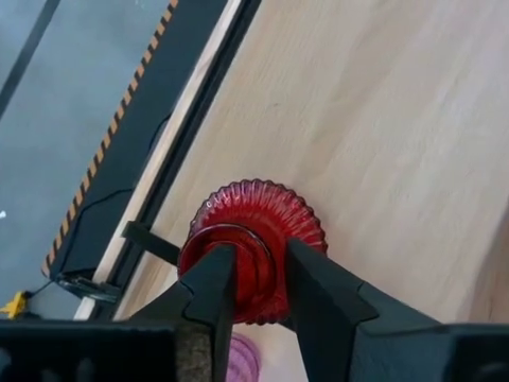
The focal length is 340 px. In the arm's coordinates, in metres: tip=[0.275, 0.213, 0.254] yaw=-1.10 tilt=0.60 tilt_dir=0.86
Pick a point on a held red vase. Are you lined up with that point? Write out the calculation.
Held red vase: at (257, 229)
Going straight down, the gripper lands at: (265, 253)
Offset right in the picture ≈ -0.003 m
Offset up in the picture ≈ 0.008 m
Picture right, in the arm's axes = (cos(yaw), sin(yaw)) = (cos(-1.10), sin(-1.10)) = (0.454, -0.891)
Picture up, in the arm's axes = (-sin(yaw), cos(yaw)) = (0.891, 0.454)
Move = offset right * picture right + offset up * picture up = -0.003 * (0.454, -0.891) + 0.008 * (0.891, 0.454) = (0.006, 0.006) m
Target = tip + move = (0.275, 0.213) + (0.006, 0.006) = (0.281, 0.219) m
Distance to move = sqrt(0.006^2 + 0.006^2) = 0.008 m
Lined up (within 0.02 m)? 0.008 < 0.02, so yes
